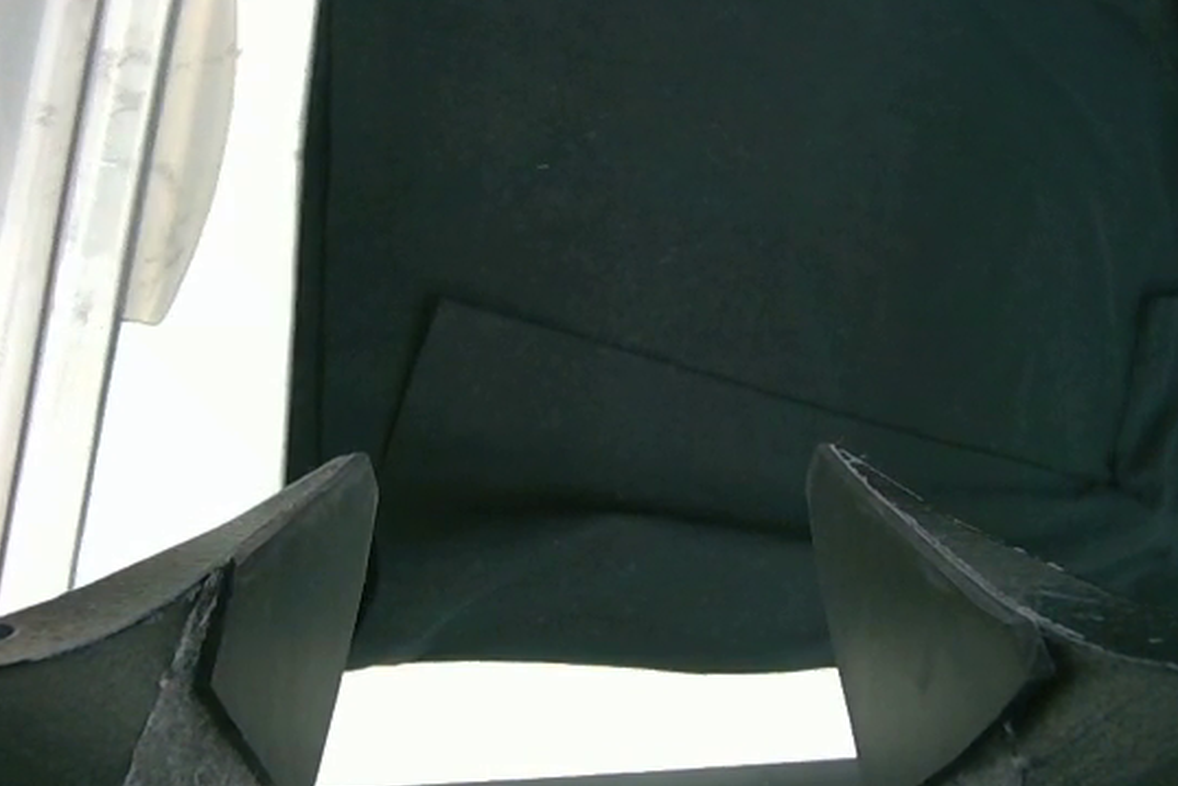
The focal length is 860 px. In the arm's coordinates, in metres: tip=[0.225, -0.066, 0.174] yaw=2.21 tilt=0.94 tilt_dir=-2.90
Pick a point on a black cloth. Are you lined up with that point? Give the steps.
Black cloth: at (728, 154)
Spot straight below the gripper: (365, 404)
Offset right in the image ≈ 0.153 m
Offset up in the image ≈ 0.100 m
Image right, in the arm's axes = (cos(yaw), sin(yaw)) = (cos(2.21), sin(2.21)) = (-0.597, 0.803)
Image up, in the arm's axes = (-sin(yaw), cos(yaw)) = (-0.803, -0.597)
Move = offset right × image right + offset up × image up = 0.153 × (-0.597, 0.803) + 0.100 × (-0.803, -0.597) = (-0.172, 0.063) m
New position = tip + move = (0.225, -0.066) + (-0.172, 0.063) = (0.053, -0.003) m
Length of the move = √((-0.172)² + 0.063²) = 0.183 m
Lined up (within 0.02 m)? 0.183 ≥ 0.02, so no
